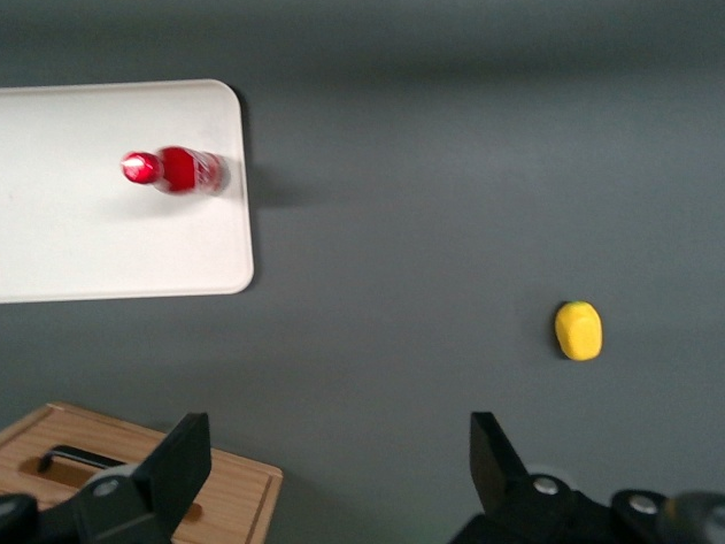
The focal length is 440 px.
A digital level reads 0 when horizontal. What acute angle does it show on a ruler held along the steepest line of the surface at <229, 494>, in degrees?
90 degrees
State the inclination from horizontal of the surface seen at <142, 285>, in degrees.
0 degrees
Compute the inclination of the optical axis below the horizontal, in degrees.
80 degrees
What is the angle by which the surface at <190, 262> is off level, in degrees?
1 degree
